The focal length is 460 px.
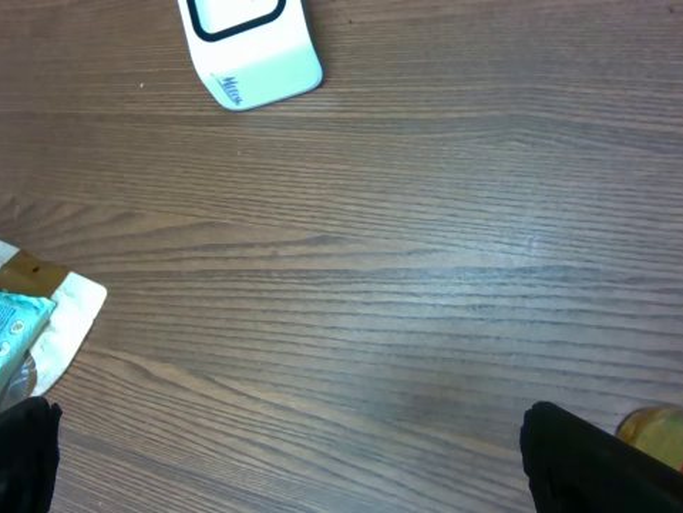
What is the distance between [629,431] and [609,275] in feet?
0.301

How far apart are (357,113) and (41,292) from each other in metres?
0.309

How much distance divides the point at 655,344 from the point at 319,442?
0.219 meters

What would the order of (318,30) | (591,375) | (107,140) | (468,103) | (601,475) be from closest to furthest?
1. (601,475)
2. (591,375)
3. (468,103)
4. (318,30)
5. (107,140)

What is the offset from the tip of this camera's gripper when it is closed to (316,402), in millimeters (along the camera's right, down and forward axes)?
(-10, 69, 233)

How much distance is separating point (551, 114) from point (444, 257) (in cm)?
12.1

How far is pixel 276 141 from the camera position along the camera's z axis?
37.1 centimetres

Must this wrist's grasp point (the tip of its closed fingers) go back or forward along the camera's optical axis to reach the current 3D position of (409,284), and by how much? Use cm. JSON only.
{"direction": "forward", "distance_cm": 23.3}

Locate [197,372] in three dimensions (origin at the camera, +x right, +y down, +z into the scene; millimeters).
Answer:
(-113, 90, 352)

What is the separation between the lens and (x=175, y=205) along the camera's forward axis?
0.382m

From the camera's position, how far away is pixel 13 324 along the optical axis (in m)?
0.353

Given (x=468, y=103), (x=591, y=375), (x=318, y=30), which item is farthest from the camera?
(x=318, y=30)

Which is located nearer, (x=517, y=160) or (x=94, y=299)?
(x=517, y=160)

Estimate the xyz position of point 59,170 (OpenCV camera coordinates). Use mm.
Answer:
(-271, -83, 419)

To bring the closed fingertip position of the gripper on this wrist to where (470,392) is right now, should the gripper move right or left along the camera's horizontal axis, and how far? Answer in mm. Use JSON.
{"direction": "right", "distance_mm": 91}

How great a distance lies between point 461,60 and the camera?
1.140 feet

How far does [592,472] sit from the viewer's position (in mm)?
77

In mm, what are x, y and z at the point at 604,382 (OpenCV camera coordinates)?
(158, 76, 291)

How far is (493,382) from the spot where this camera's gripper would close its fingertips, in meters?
0.240

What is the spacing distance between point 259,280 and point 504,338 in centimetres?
17.8

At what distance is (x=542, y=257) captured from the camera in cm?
31.2

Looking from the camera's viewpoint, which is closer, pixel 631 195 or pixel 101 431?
pixel 631 195

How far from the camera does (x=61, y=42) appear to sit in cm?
44.8

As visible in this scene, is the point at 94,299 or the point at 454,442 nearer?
the point at 454,442

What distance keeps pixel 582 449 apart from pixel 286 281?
281 mm

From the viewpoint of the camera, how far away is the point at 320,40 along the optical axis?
1.239 ft

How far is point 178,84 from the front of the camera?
0.403 metres
